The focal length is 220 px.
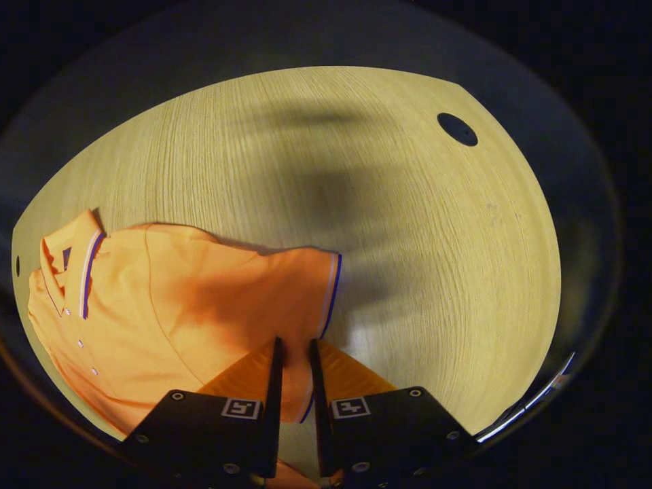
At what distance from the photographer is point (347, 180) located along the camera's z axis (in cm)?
15.7

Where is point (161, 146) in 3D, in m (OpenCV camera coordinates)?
(-0.150, -0.110, 0.144)

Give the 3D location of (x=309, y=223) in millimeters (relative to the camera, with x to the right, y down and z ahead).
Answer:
(-11, -16, 150)

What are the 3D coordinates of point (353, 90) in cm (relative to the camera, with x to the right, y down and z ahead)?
(3.8, -18.3, 17.6)

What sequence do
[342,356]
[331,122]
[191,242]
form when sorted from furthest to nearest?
[331,122], [191,242], [342,356]

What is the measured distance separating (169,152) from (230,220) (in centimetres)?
10.5

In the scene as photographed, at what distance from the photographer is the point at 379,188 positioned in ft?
0.520

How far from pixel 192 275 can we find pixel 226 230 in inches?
1.79

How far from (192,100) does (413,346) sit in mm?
343

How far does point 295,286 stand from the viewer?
143mm

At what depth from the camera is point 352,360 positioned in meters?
0.107

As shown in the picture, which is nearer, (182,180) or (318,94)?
(182,180)

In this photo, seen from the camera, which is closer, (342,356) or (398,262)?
(342,356)

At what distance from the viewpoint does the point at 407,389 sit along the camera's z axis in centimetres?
6.9

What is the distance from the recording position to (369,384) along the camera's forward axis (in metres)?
0.083

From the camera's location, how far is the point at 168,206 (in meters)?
0.140

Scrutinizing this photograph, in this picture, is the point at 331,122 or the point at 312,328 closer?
the point at 312,328

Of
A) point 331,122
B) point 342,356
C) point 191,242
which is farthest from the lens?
point 331,122

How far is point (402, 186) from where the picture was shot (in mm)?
161

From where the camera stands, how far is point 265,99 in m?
0.162

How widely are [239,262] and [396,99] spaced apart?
0.794ft

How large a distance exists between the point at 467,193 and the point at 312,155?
0.145m

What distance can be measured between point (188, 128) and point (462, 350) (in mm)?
344
